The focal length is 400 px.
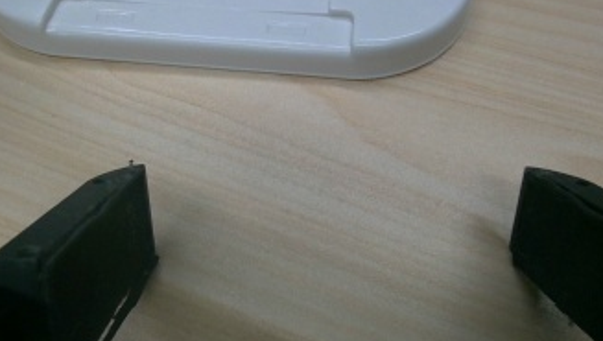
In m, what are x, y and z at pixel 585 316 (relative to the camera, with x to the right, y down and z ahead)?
(0.049, 0.025, 0.071)

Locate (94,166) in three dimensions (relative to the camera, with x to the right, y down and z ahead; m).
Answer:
(-0.057, -0.001, 0.110)

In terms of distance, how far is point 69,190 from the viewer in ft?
0.348

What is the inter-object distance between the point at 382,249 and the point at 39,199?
9.1 centimetres

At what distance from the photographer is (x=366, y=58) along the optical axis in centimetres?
11.5

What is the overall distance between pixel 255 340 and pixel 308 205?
3.5 centimetres

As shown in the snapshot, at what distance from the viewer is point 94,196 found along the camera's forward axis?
0.225 ft

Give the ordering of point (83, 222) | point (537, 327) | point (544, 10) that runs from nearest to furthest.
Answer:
point (83, 222), point (537, 327), point (544, 10)

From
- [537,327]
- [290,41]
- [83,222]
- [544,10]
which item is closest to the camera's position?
[83,222]

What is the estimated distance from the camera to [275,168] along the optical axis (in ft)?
0.360

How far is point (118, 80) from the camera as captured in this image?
0.122 metres

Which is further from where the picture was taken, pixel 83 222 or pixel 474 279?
pixel 474 279

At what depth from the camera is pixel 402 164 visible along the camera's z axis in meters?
0.111

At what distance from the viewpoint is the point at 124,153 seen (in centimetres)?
11.1

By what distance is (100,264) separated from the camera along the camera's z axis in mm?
66

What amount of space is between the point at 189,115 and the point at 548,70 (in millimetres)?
112

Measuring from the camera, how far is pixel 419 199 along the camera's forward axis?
10.6 cm

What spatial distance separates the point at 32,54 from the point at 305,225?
0.105 metres

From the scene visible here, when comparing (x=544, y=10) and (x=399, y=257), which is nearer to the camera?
(x=399, y=257)

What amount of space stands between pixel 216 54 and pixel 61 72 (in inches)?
1.99

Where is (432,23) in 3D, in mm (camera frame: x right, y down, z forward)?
(38, -43, 117)

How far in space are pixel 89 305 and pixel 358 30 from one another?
0.312 ft
